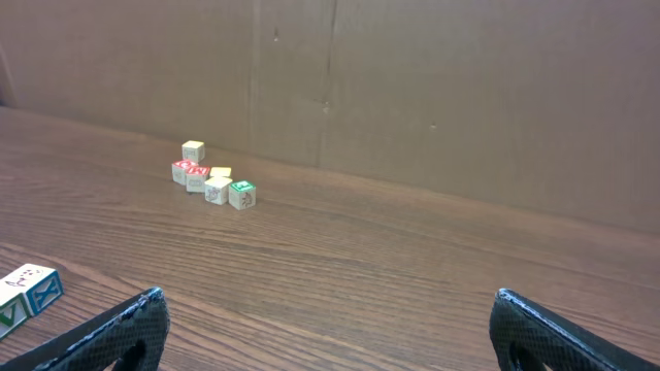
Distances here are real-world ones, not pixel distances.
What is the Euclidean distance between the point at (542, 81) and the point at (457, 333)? Approximately 402 mm
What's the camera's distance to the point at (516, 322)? Approximately 82 mm
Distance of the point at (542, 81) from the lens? Approximately 502 mm
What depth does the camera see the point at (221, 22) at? Approximately 594 mm
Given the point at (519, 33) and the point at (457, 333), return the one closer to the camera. The point at (457, 333)
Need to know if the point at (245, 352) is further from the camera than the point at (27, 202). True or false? False
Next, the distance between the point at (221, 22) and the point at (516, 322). Approximately 650 mm
